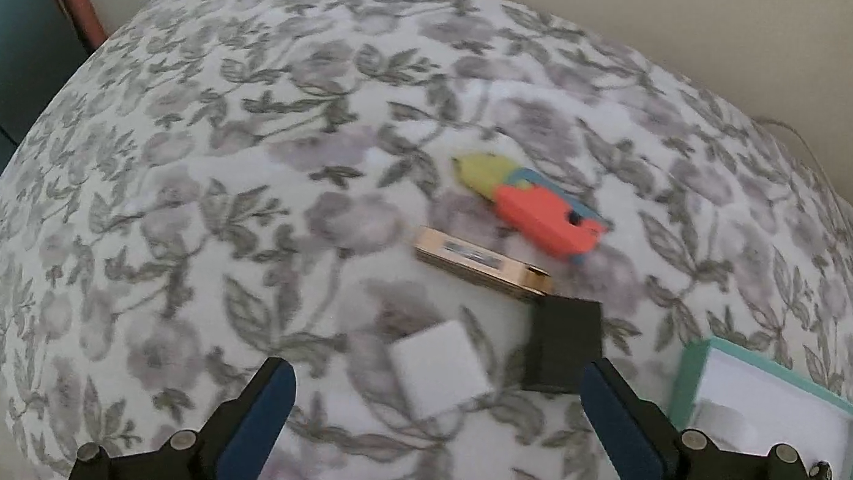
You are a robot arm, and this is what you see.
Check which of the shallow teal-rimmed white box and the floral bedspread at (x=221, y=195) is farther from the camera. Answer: floral bedspread
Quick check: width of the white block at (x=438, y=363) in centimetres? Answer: 4.1
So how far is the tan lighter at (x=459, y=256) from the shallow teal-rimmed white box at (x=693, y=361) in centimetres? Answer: 16.4
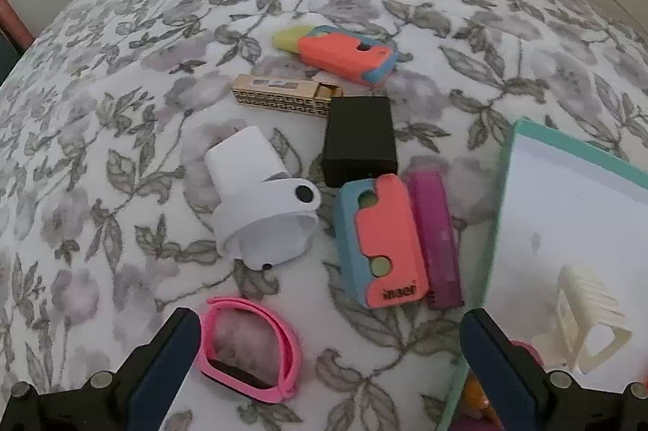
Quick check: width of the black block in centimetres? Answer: 3.9
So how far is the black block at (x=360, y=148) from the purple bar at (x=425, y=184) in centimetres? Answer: 4.4
